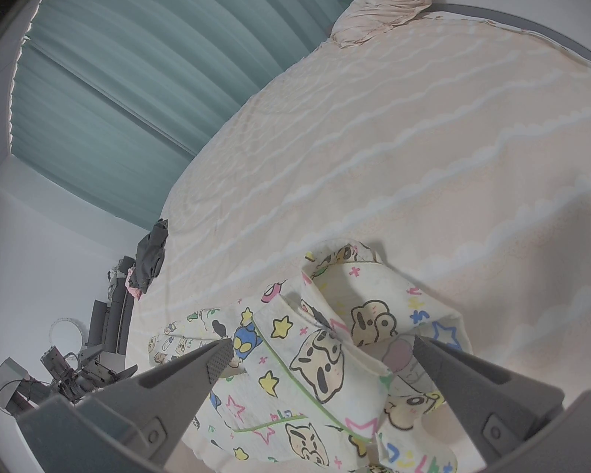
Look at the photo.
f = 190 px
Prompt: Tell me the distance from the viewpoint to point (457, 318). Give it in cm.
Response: roughly 9.2 centimeters

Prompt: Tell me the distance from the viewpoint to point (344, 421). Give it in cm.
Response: roughly 6.9 centimeters

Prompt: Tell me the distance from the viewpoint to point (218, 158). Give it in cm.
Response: roughly 70.6 centimeters

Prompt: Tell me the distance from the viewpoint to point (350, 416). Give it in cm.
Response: roughly 6.8 centimeters

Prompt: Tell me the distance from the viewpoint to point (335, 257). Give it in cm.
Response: roughly 14.5 centimeters

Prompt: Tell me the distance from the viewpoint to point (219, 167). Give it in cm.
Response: roughly 61.5 centimeters

